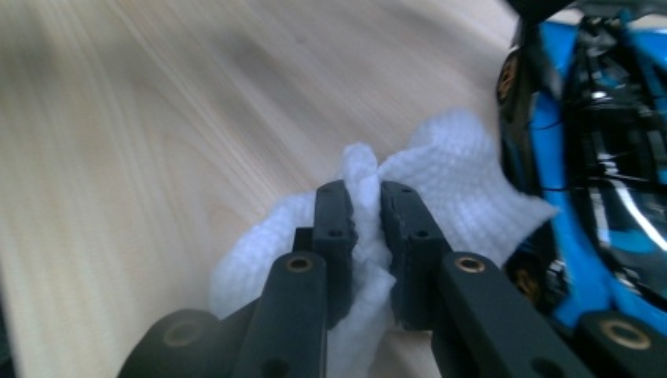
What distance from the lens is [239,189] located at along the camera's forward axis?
0.426 feet

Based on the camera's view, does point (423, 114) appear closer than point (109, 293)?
No

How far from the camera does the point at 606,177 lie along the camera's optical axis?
0.312 feet

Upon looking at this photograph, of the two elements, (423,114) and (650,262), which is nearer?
(650,262)

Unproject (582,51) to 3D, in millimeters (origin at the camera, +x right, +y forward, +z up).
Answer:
(91, 123, 50)

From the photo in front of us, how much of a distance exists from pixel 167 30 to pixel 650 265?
220mm

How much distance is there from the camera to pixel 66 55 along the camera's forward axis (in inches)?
6.85

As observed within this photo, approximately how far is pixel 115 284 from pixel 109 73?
10.9cm

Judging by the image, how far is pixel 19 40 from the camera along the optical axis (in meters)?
0.18

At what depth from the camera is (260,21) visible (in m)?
0.18

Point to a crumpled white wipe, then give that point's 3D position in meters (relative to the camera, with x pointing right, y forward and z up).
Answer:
[439,196], at (0.028, 0.090, -0.002)

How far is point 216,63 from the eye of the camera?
0.546 ft

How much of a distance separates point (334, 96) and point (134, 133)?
0.09 meters

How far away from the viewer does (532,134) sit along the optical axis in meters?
0.11

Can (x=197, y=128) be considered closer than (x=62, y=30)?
Yes

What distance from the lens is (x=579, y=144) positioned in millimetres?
103

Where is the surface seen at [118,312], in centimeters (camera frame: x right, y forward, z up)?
(-6.9, 10.9, -4.0)
